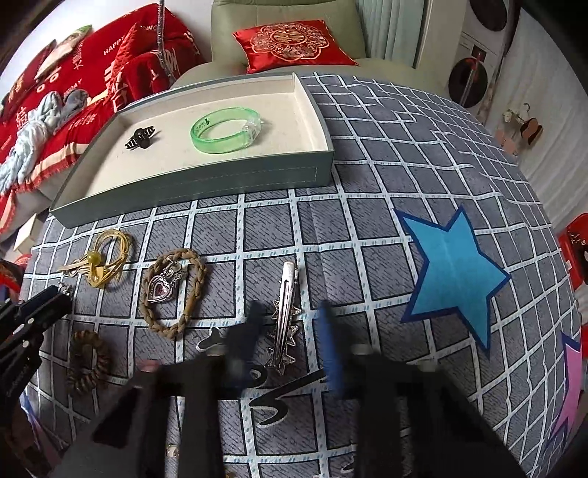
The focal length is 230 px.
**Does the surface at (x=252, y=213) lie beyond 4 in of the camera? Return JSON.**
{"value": true}

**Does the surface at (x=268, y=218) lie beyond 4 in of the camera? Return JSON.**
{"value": true}

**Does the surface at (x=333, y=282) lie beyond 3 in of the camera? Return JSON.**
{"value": true}

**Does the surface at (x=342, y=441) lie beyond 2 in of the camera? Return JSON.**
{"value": true}

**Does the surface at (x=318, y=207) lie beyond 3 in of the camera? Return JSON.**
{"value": true}

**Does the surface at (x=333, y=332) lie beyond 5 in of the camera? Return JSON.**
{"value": false}

